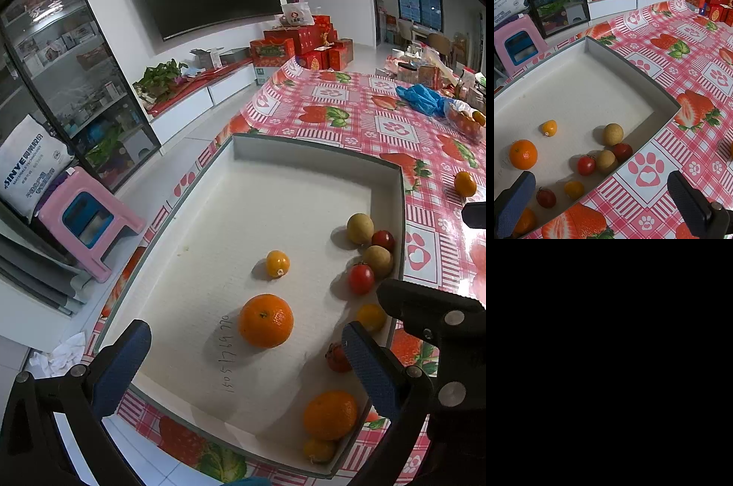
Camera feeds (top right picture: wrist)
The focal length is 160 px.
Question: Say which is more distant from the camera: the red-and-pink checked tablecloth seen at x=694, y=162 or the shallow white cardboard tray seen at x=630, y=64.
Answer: The shallow white cardboard tray is more distant.

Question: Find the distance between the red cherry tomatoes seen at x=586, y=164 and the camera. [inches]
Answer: That's 6.8in.

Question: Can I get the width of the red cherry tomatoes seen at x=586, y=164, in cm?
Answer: About 2.2cm.

